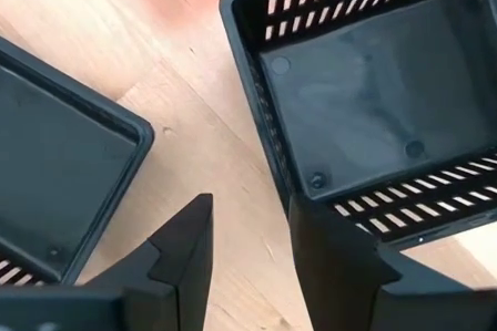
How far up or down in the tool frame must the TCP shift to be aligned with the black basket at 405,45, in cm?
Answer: Up by 4.0 centimetres
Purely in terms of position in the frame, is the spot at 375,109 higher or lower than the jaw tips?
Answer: Higher
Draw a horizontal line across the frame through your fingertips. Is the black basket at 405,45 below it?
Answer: No
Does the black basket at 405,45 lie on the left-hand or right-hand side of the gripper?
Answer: Right
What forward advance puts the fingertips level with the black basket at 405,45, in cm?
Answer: 9.2 centimetres
